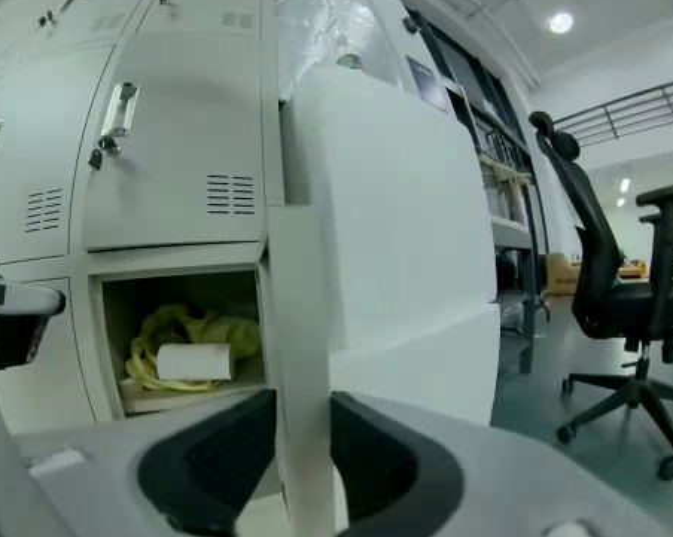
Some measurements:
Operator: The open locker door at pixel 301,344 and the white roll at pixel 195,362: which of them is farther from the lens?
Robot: The white roll.
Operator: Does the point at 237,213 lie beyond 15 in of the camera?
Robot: No.
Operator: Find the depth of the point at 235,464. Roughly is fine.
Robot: 7 cm.
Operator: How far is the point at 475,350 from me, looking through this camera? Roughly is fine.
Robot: 45 cm.
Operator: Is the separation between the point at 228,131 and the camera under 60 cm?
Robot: Yes.
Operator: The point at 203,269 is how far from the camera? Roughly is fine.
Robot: 28 cm.
